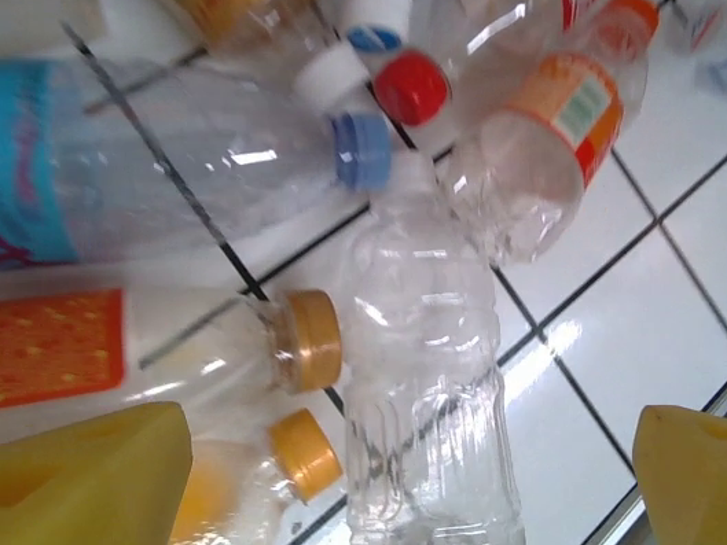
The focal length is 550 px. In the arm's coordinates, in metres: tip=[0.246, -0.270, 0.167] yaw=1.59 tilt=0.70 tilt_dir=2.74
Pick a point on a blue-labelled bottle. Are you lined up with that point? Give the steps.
Blue-labelled bottle: at (50, 175)
Where the gripper would land if lowered vertically: (307, 373)
Gap right in the image ≈ -0.082 m
Gap up in the image ≈ 0.062 m
Image right, in the arm's axes = (cos(yaw), sin(yaw)) = (cos(1.59), sin(1.59)) = (-0.019, 1.000)
Image up, in the arm's axes = (-sin(yaw), cos(yaw)) = (-1.000, -0.019)
Move = gap right * image right + gap up * image up = -0.082 * (-0.019, 1.000) + 0.062 * (-1.000, -0.019) = (-0.060, -0.083) m
Target = tip + move = (0.246, -0.270) + (-0.060, -0.083) = (0.186, -0.353) m
Distance to move = sqrt((-0.060)^2 + (-0.083)^2) = 0.102 m
Lined up (within 0.02 m)? 0.102 >= 0.02, so no
